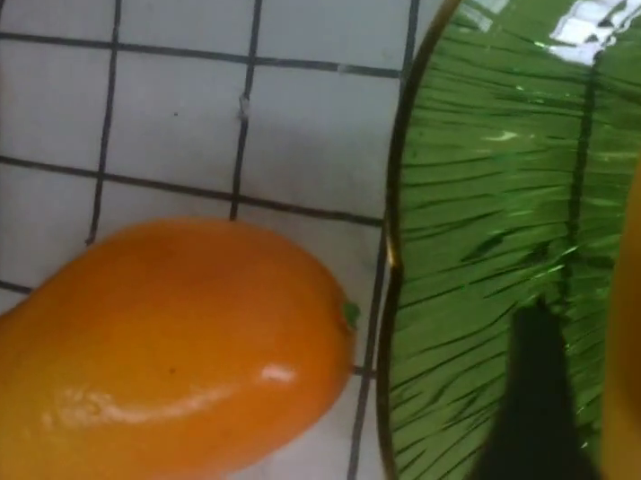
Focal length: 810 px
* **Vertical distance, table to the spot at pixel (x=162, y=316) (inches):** 2.0
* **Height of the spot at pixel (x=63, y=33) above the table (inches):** 0.0
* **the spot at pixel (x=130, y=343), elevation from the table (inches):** 2.1
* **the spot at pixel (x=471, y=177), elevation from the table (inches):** 1.1
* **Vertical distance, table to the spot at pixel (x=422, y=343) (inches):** 1.3
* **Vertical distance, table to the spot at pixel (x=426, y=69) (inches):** 1.6
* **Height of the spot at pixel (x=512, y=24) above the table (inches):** 1.3
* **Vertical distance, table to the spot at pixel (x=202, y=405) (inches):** 1.9
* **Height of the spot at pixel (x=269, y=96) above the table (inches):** 0.0
